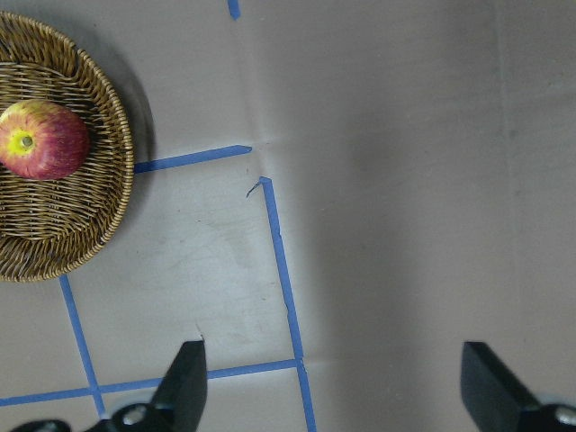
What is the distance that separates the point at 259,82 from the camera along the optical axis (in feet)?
1.316

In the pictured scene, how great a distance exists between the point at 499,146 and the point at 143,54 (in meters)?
0.352

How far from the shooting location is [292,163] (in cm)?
41.7

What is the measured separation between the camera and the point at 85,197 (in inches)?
16.85

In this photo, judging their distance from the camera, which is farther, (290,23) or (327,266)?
(327,266)

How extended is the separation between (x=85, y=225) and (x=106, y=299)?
0.086 meters

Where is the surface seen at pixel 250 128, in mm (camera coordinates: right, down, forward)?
(-44, -86, 411)

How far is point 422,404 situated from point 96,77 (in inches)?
18.49

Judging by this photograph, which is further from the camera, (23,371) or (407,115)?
(23,371)

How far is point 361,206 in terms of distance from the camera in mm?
424

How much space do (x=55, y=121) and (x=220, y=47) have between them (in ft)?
0.527

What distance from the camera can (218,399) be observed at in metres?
0.476

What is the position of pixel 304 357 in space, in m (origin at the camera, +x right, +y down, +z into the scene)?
(0.010, 0.155, 0.461)

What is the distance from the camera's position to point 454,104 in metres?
0.398

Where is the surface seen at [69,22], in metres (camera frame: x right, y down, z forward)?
(-0.214, -0.184, 0.396)

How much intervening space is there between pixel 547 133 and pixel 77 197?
1.534 ft

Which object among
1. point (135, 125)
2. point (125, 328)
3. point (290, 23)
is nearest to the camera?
point (290, 23)

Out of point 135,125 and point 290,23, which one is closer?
point 290,23

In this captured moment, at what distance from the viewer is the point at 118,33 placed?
39.7 cm

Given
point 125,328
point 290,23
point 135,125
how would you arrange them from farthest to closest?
point 125,328, point 135,125, point 290,23

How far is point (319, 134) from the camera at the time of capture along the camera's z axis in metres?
0.410

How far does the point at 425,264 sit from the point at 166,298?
277 mm

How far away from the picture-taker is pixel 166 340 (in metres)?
0.464
